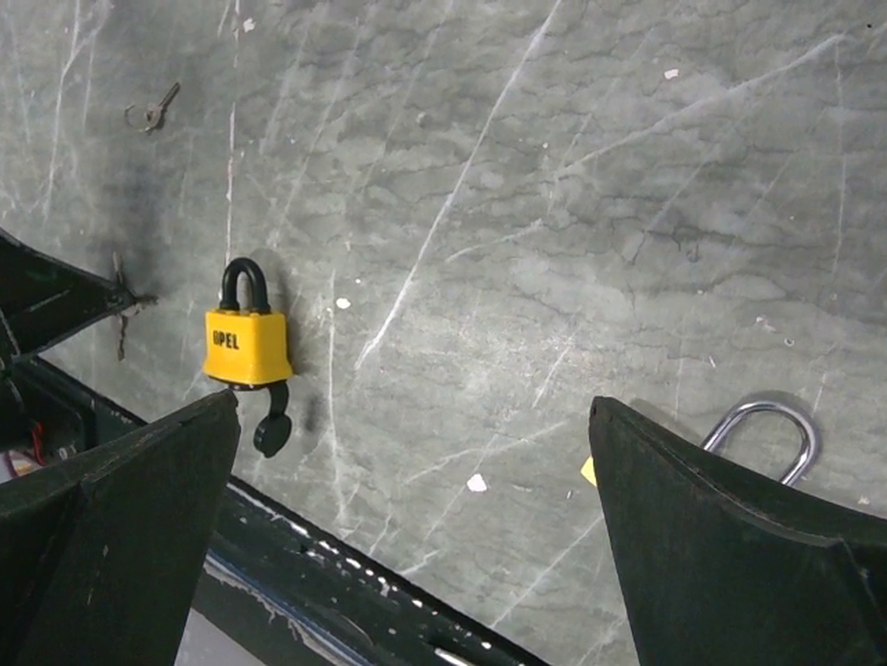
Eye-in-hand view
Which one, the yellow padlock seen at <247, 347> or the steel shackle seen at <764, 432>, is not the leftmost of the two? -> The steel shackle.
If this scene were split into depth-ordered layers for compositing, would the layer for the yellow padlock seen at <247, 347> sit below the layer for the steel shackle seen at <764, 432>? -> Yes.
Which direction would be a mistaken instruction for sliding from the yellow padlock seen at <247, 347> over to the steel shackle seen at <764, 432> in this image, left or right? -> Left.
